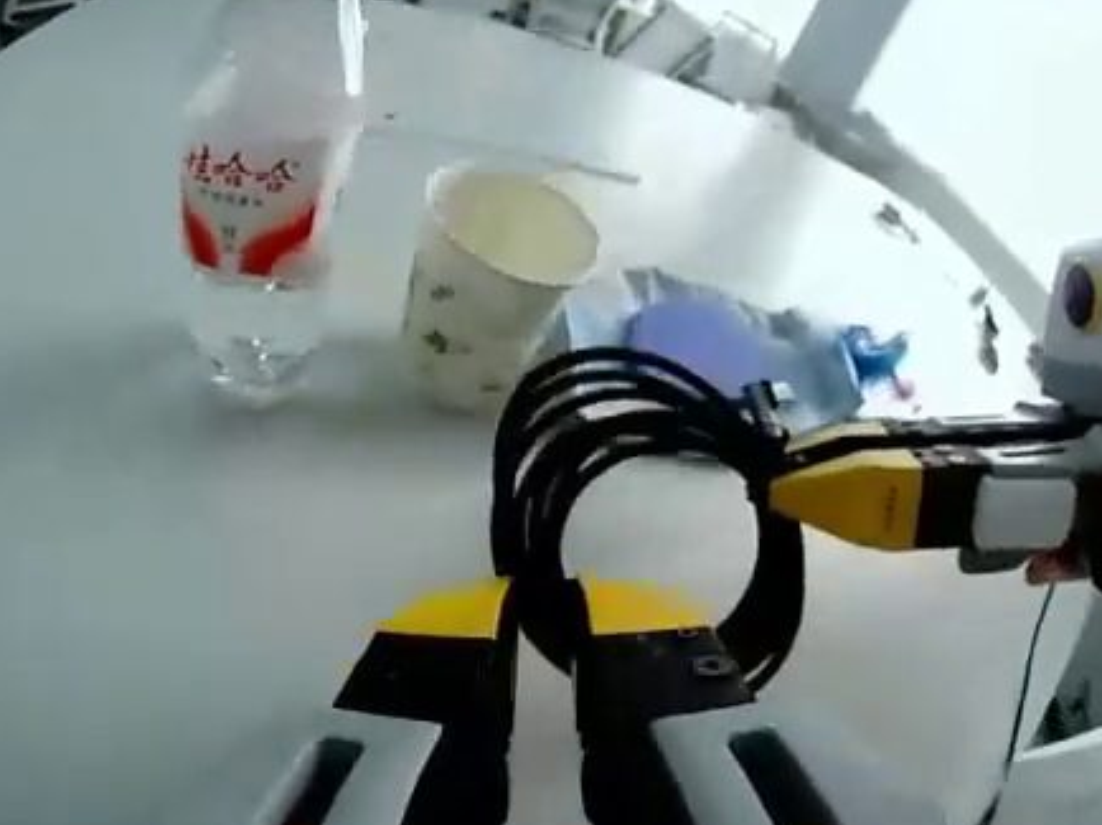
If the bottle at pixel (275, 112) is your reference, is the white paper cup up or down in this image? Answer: down
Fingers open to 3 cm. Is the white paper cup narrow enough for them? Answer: No.
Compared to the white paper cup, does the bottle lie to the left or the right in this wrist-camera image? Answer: left
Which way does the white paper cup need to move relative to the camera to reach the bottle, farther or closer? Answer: closer
